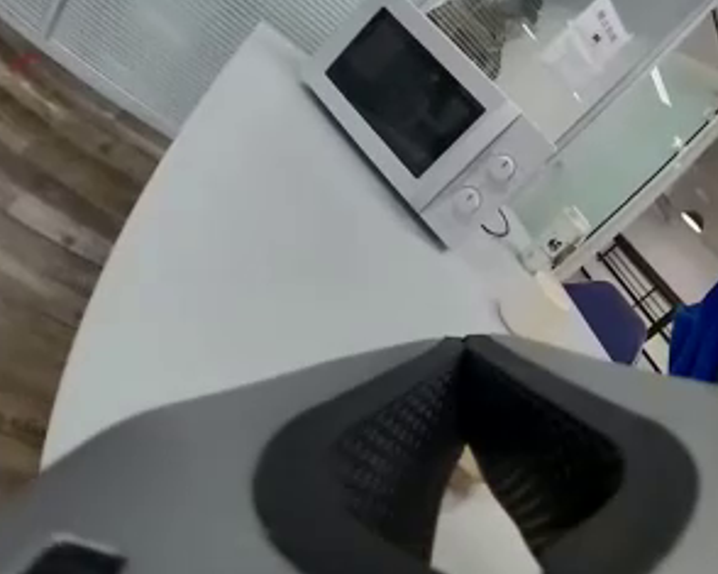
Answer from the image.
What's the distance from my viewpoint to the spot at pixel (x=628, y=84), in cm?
approx. 132.1 cm

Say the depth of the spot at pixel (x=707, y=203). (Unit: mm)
approx. 2528 mm

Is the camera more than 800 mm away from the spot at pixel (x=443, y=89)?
no

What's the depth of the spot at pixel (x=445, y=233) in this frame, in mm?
approx. 579 mm

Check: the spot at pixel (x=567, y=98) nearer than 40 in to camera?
no

